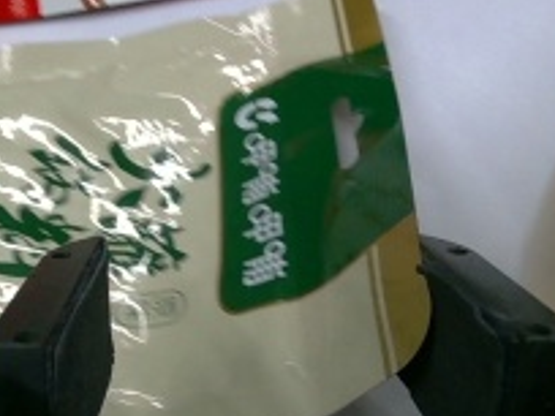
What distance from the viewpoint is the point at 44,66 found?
0.605 ft

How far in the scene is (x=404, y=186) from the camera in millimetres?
118

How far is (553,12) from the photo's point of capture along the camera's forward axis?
0.592 feet

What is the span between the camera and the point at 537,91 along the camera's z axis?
6.52 inches

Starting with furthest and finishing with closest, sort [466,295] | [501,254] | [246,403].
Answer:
[501,254]
[246,403]
[466,295]

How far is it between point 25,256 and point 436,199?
0.101 metres

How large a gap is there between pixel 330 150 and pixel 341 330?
1.90 inches

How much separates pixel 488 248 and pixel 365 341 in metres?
0.062

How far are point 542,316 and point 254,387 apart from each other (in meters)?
0.063

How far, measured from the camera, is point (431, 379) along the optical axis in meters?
0.089

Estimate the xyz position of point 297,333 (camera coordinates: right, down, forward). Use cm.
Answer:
(0.4, 2.6, 12.2)

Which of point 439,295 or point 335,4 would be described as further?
point 335,4

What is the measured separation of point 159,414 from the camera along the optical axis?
123mm

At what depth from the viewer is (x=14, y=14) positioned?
7.71 inches

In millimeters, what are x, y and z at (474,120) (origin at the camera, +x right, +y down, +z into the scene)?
(50, -22, 162)

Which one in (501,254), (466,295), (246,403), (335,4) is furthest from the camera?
(335,4)

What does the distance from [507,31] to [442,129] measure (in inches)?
1.57

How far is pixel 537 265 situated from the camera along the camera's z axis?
140mm

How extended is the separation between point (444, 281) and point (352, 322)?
0.071ft

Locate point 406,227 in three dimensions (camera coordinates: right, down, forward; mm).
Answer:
(21, 3, 100)

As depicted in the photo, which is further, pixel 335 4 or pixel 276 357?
pixel 335 4

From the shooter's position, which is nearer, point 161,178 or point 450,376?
point 450,376

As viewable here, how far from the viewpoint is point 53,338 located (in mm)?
68
